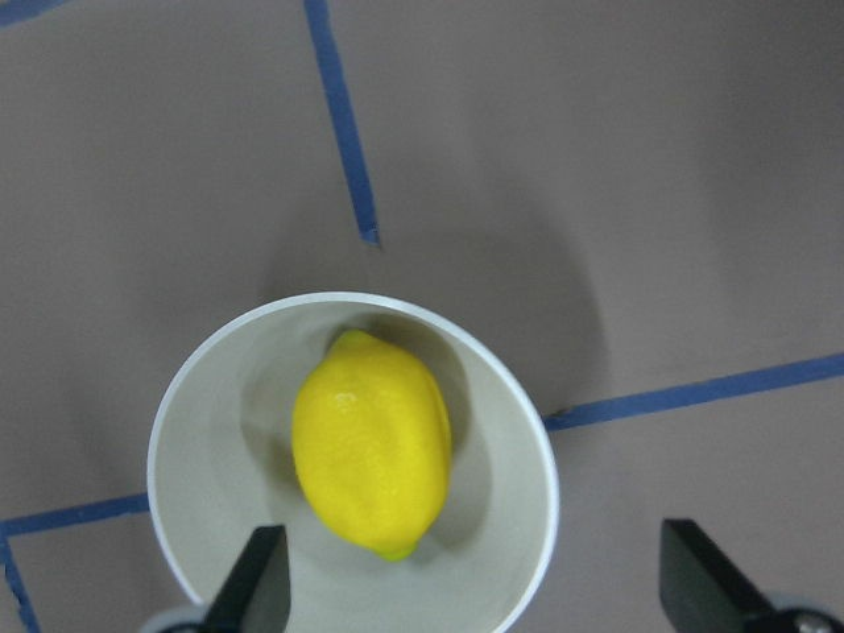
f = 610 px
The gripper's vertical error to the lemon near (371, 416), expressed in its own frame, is 0.011 m up.
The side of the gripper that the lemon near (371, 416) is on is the left.
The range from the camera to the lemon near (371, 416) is 0.235 m.
